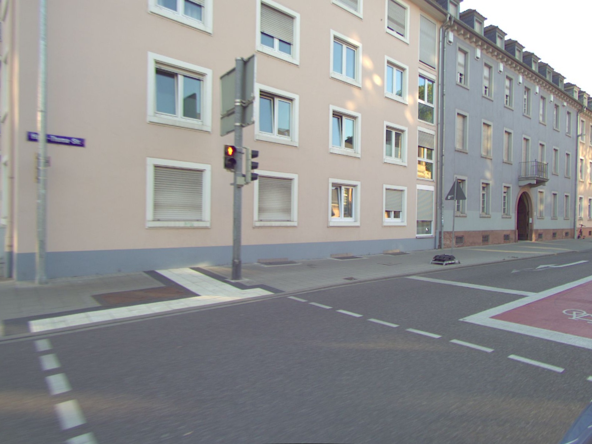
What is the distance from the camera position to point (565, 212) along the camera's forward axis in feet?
96.0

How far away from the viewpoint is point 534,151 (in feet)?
83.0

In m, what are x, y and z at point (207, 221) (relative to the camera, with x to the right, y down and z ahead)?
(-2.50, -0.01, 10.50)

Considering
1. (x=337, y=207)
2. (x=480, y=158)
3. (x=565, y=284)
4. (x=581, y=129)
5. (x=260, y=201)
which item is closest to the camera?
(x=565, y=284)

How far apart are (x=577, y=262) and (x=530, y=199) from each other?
13877 millimetres

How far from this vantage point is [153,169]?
961 cm

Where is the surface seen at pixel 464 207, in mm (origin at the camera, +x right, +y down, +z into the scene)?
(9299, -784, 19926)

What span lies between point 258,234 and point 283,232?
0.98 metres

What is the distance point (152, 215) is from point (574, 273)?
1191cm

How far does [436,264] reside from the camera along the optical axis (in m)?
12.0

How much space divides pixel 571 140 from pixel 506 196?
12.0 m

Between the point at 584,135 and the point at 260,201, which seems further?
the point at 584,135

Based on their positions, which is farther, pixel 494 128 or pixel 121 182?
pixel 494 128

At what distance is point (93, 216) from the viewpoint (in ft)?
28.8

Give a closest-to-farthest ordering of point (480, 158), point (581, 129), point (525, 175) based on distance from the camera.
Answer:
point (480, 158) → point (525, 175) → point (581, 129)

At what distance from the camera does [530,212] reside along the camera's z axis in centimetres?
2576

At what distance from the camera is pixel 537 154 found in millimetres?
25625

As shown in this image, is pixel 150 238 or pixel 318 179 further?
pixel 318 179

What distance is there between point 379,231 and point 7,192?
1215 cm

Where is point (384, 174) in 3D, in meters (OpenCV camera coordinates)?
(3.76, -1.95, 15.46)

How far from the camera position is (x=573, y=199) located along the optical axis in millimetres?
30512

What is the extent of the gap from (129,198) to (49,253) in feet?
6.70

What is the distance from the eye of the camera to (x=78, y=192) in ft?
28.2
